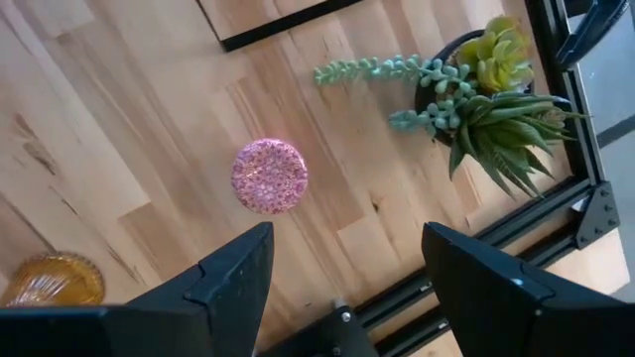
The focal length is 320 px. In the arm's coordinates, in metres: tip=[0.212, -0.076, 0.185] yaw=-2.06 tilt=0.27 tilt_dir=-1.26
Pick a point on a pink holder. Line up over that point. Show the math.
Pink holder: at (268, 177)
Spot straight below the gripper: (301, 168)
Offset right in the picture: about -0.026 m
Offset up in the picture: about -0.006 m
Picture right, in the arm's axes = (cos(yaw), sin(yaw)) = (cos(-2.06), sin(-2.06)) = (-0.470, -0.883)
Picture up, in the arm's axes = (-sin(yaw), cos(yaw)) = (0.883, -0.470)
Move = offset right * picture right + offset up * picture up = -0.026 * (-0.470, -0.883) + (-0.006) * (0.883, -0.470) = (0.007, 0.026) m
New position = tip + move = (0.212, -0.076) + (0.007, 0.026) = (0.219, -0.050) m
Distance to move = sqrt(0.007^2 + 0.026^2) = 0.027 m
Already lined up (within 0.02 m)? 0.027 >= 0.02, so no
